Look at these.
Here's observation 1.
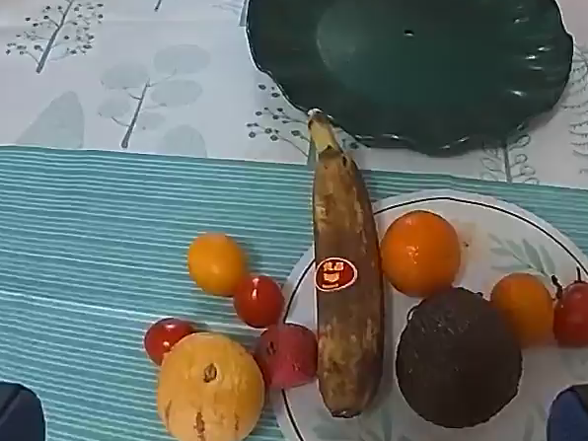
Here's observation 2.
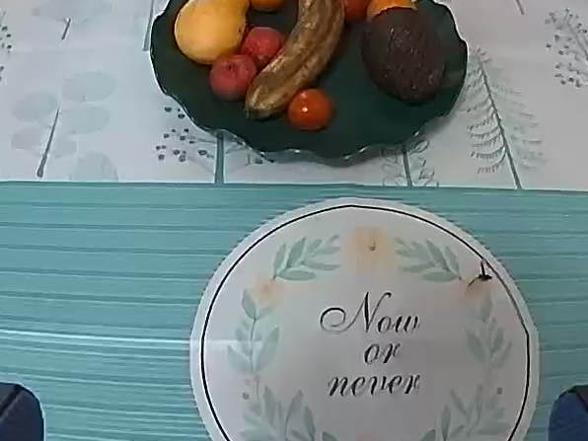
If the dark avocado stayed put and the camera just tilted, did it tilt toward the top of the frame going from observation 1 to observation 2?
no
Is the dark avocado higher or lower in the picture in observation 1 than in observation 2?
lower
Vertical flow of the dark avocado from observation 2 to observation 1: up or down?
down
